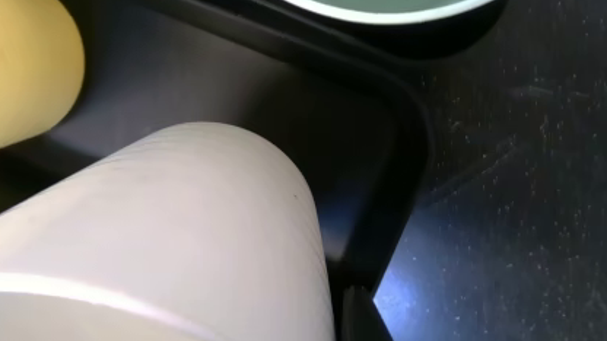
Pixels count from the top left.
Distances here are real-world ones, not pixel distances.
Query: Can you estimate how far the spot at x=124, y=96 is from the spot at x=97, y=229?
Result: around 11.4 cm
Query: nearer the camera? the spot at x=304, y=47 or the spot at x=245, y=260
Result: the spot at x=245, y=260
Query: Next: the spot at x=97, y=229 or the spot at x=98, y=45, which is closer to the camera?
Result: the spot at x=97, y=229
Query: From where this photo was taken, how far away is the spot at x=240, y=168?
Result: around 10.4 cm
Query: So how far away from us is the spot at x=460, y=130 in this picture?
Result: around 15.4 cm
